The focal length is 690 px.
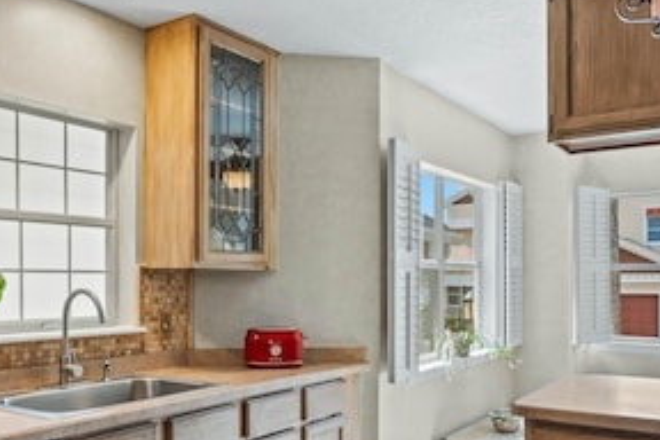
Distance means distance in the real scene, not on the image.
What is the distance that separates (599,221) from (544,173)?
56cm

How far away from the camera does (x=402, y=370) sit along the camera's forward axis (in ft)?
12.4

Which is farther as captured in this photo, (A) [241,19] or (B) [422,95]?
(B) [422,95]

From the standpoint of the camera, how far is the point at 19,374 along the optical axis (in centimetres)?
259

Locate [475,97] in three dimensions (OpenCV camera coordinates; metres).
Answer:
(0.92, -0.76, 4.73)

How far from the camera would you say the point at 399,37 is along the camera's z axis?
360cm

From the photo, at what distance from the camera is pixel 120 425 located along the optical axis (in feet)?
7.10

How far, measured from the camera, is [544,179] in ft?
18.9

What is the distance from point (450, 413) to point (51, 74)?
3.20 metres

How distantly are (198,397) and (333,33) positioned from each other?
1.91 metres

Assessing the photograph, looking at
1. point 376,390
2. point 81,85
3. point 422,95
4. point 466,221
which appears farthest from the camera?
point 466,221

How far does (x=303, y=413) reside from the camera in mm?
3108

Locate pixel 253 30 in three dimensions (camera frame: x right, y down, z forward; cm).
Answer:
(-38, -89, 344)

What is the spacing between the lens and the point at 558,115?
2.80 metres

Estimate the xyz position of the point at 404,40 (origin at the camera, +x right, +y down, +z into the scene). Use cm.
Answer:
(35, -87, 363)

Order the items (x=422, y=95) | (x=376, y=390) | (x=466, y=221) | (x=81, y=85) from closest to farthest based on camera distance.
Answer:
(x=81, y=85), (x=376, y=390), (x=422, y=95), (x=466, y=221)

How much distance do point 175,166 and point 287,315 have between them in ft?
3.25

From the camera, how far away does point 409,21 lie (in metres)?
3.40

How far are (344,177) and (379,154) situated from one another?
23 cm

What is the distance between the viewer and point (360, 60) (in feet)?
12.7

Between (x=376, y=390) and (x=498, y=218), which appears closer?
(x=376, y=390)

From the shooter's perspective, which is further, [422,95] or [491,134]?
[491,134]

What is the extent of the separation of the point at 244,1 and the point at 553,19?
4.12 feet
